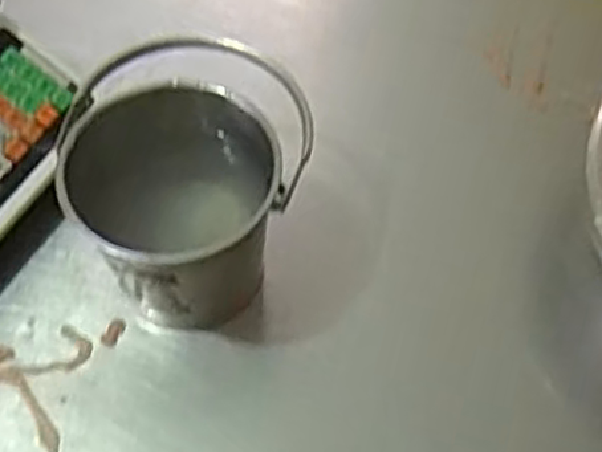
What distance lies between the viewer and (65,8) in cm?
79.2

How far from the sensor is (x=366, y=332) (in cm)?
65.1

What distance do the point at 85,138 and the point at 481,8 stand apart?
0.383m

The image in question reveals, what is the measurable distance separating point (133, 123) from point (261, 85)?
3.46 inches

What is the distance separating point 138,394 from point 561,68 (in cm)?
43.4

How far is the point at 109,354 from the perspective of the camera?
0.646 m

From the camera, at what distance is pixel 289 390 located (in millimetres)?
628

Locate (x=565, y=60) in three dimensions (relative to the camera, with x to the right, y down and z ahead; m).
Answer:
(0.225, -0.141, 0.752)

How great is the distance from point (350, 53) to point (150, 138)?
23.5 cm

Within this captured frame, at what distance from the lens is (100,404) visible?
2.059ft

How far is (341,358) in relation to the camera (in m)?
0.641

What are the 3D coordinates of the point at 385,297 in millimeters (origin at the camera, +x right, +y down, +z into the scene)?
(63, 53, 663)

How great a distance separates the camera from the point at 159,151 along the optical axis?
0.605 metres

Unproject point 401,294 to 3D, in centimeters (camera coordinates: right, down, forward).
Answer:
(7.5, 5.2, 66.6)

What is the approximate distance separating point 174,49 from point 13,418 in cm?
27.5

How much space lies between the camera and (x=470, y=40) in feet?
2.500

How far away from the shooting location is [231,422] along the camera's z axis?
2.030ft

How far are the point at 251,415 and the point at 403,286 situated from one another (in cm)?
14.9
